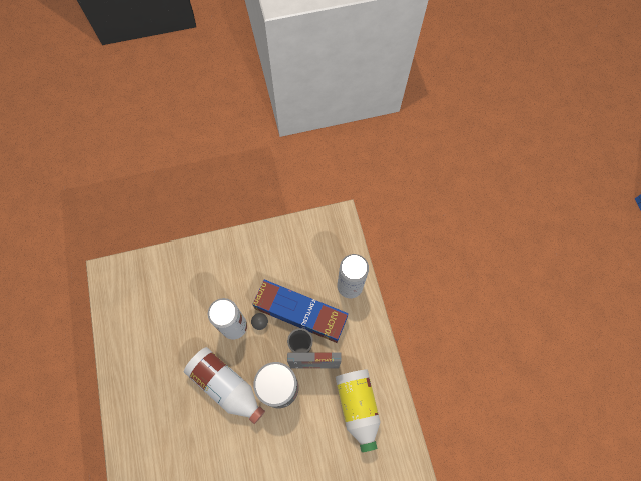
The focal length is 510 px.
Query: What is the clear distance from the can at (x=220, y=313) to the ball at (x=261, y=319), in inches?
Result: 0.4
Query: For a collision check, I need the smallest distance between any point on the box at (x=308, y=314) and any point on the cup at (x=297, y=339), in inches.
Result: 0.4
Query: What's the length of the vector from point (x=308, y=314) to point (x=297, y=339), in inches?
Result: 2.5
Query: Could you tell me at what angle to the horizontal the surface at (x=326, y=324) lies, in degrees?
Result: 0
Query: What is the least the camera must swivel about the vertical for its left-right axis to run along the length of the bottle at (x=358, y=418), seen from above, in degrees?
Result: 78
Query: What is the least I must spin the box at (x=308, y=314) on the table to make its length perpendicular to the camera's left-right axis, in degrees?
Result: 68
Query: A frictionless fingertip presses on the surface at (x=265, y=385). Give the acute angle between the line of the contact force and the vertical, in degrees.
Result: 0
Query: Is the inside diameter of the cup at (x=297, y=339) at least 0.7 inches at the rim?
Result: Yes.
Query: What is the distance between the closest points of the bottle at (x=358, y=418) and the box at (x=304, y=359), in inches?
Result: 0.7
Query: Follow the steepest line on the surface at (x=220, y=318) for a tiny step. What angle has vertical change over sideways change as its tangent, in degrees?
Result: 0
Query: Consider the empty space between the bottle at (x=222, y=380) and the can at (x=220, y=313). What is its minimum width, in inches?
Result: 1.4
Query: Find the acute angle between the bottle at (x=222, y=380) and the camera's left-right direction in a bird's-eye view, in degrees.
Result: 40
